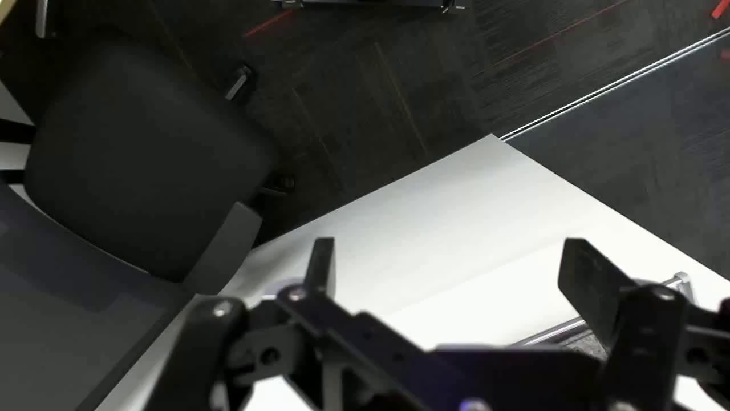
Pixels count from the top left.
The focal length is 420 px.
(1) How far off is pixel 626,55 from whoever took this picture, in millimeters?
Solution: approximately 1353 millimeters
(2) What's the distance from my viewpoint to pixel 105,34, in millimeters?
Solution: approximately 908 millimeters
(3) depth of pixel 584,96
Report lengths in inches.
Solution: approximately 54.8 inches
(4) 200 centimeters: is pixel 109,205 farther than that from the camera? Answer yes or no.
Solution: no
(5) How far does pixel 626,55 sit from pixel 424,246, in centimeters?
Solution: approximately 102.6 centimeters
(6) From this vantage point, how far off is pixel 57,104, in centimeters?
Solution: approximately 93.0 centimeters
